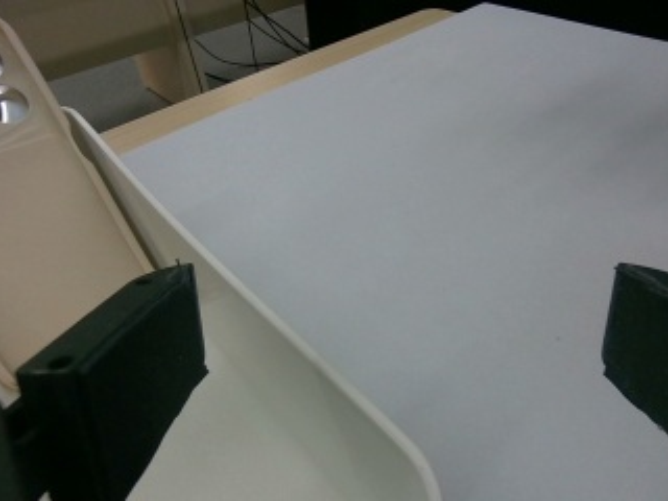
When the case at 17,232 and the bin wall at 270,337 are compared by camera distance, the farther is the case.
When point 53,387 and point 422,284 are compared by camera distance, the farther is point 422,284.
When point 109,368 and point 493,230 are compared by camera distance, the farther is point 493,230.
